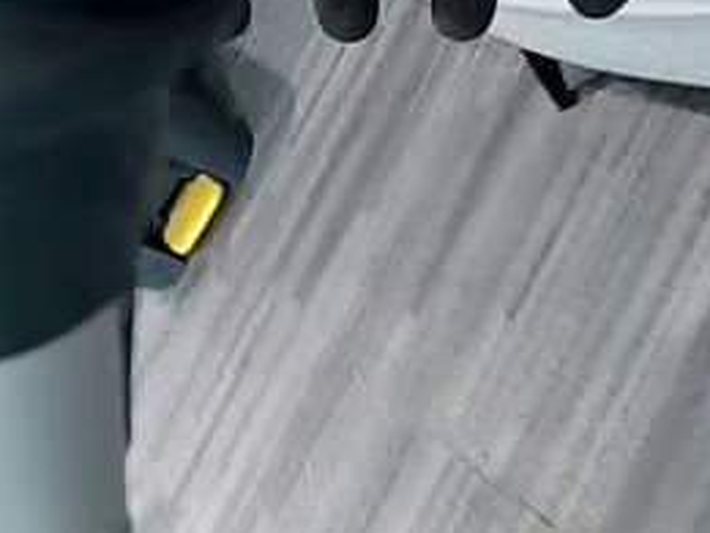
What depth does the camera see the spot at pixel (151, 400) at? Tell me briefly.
Maybe 44.4 inches.
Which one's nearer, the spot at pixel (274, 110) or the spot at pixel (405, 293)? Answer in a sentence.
The spot at pixel (405, 293) is closest.
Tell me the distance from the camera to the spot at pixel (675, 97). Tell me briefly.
31.3 inches from the camera.
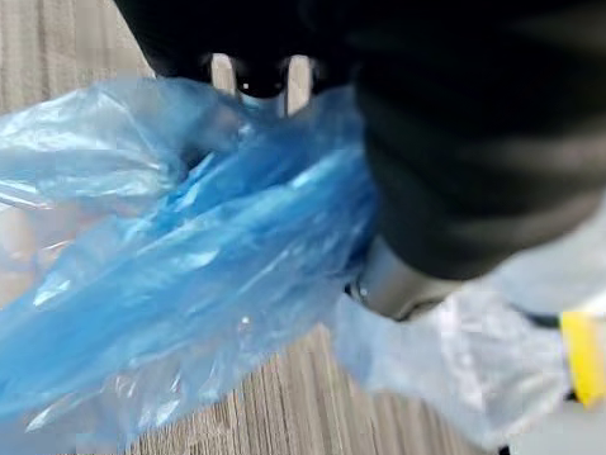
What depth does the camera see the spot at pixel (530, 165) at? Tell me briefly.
Maybe 2.2 inches.
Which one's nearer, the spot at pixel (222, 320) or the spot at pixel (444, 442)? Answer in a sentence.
The spot at pixel (222, 320) is closest.
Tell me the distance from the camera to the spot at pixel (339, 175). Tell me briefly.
4.1 inches from the camera.
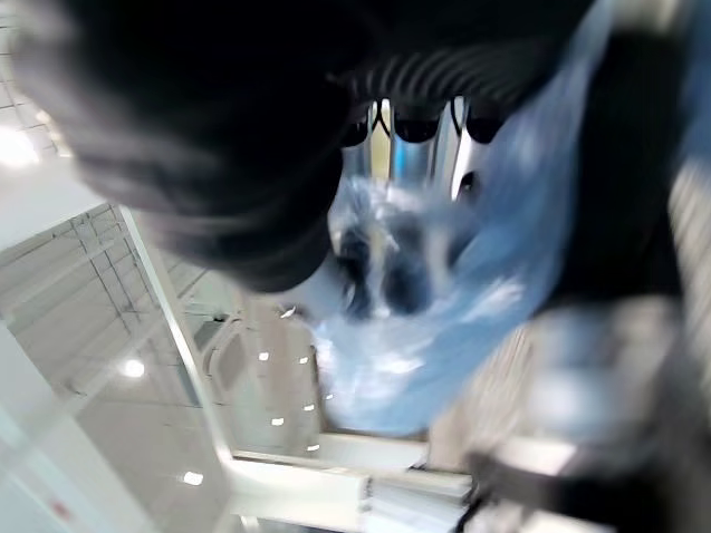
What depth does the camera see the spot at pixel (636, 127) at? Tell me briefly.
Maybe 3.6 inches.
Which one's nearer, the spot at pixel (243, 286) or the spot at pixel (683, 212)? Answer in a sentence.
The spot at pixel (243, 286) is closest.
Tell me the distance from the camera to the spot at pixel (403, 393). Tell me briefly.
6.8 inches from the camera.
